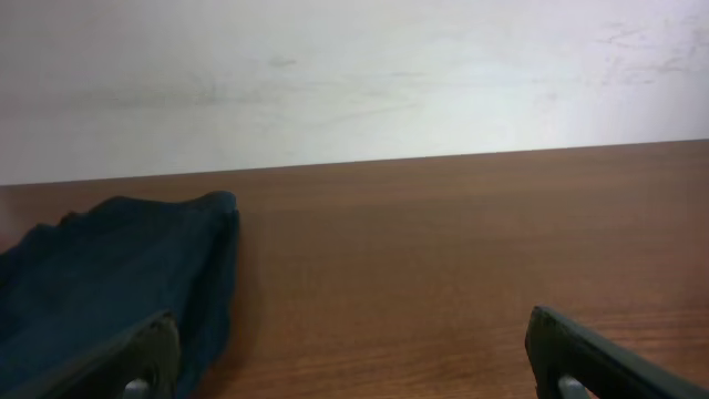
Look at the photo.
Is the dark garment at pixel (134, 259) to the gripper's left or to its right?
Left.

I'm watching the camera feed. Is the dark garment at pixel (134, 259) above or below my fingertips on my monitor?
Above.

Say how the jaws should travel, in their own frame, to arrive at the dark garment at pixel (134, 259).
Left by 20.7 cm, then down by 12.5 cm, then forward by 20.4 cm.

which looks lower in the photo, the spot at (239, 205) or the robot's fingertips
The robot's fingertips.

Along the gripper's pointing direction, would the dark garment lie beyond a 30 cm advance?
No.

